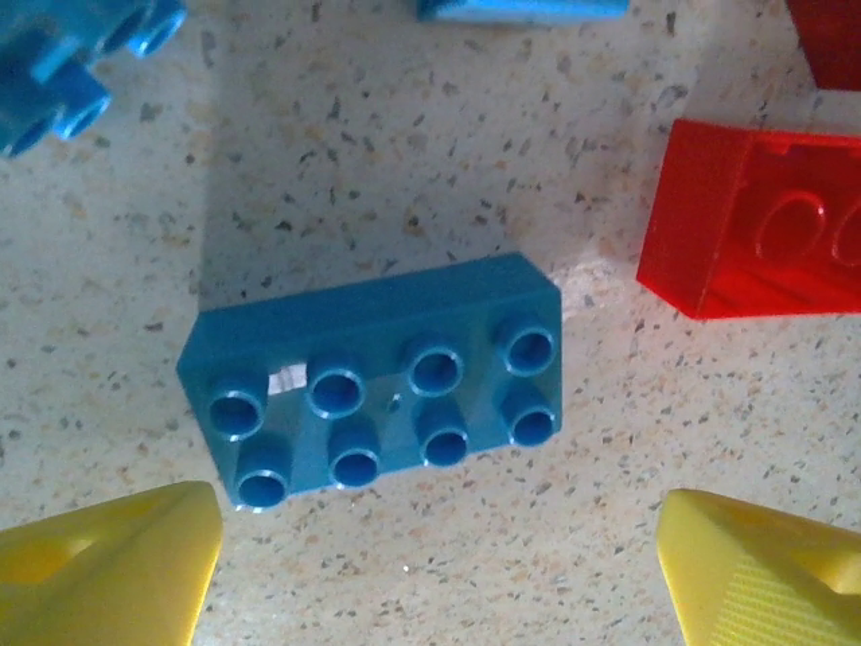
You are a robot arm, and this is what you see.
[request] Compared with 2 inches, is the blue eight-stud lego at (376, 392) narrower?
Options: No | Yes
[reply] Yes
[request] Toward which side of the frame must the red lego at (754, 222) be moved to get to the blue eight-stud lego at (376, 392)? Say left or right.
Options: right | left
[reply] left
[request] From the red lego at (754, 222), is the blue eight-stud lego at (376, 392) down or up in the frame?
Options: down | up
[reply] down
